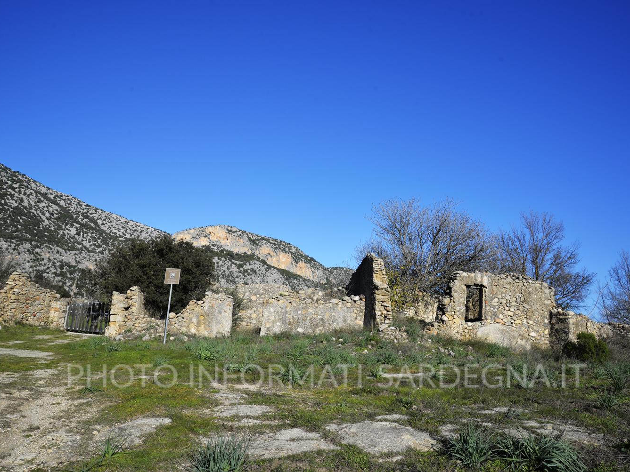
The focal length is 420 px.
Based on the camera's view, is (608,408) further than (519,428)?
Yes

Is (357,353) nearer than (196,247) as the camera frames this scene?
Yes

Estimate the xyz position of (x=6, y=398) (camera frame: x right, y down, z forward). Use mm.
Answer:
(-4066, 2151, 5649)

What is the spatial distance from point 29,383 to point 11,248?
32059 millimetres

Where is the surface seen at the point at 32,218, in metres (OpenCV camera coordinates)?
(-24.98, -1.52, 37.79)

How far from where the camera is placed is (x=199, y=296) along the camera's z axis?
934 inches

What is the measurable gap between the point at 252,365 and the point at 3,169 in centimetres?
4443

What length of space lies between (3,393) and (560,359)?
42.2ft

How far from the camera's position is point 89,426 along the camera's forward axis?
4.67 meters

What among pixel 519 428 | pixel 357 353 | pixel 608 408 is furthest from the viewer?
pixel 357 353

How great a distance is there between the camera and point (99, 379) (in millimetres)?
6987

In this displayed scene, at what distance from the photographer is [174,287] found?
24.3 meters

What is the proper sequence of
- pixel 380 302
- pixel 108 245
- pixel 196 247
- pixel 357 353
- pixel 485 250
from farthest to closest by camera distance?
pixel 108 245, pixel 196 247, pixel 485 250, pixel 380 302, pixel 357 353

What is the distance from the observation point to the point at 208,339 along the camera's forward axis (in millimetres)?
12522

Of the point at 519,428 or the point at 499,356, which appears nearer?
the point at 519,428

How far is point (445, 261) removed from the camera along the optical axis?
20.5m

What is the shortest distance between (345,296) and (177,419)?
11.8 m

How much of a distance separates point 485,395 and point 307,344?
19.3ft

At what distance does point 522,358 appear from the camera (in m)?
10.2

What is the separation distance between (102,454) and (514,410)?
4.61 m

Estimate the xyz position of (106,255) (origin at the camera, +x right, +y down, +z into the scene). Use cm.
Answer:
(-1827, 176, 3736)

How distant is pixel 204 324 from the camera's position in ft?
48.7

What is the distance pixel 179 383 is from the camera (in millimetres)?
6701
